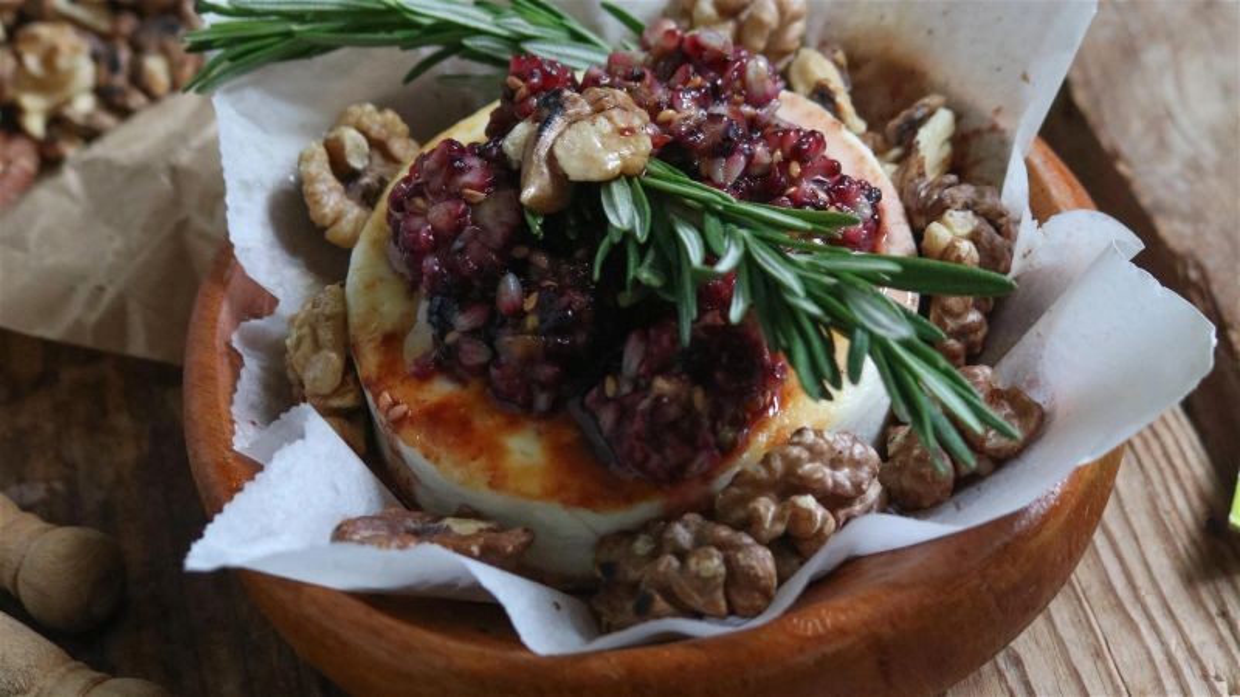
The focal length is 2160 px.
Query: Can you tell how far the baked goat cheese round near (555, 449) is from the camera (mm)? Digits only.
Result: 341
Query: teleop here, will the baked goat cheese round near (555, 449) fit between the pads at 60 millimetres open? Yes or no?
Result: No.
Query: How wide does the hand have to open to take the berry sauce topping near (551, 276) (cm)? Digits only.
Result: 6.7
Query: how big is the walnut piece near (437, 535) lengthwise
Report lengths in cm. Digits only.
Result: 3.0
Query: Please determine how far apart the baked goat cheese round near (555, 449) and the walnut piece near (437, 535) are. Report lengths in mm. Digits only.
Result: 23
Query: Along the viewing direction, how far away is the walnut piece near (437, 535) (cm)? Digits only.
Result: 33.4
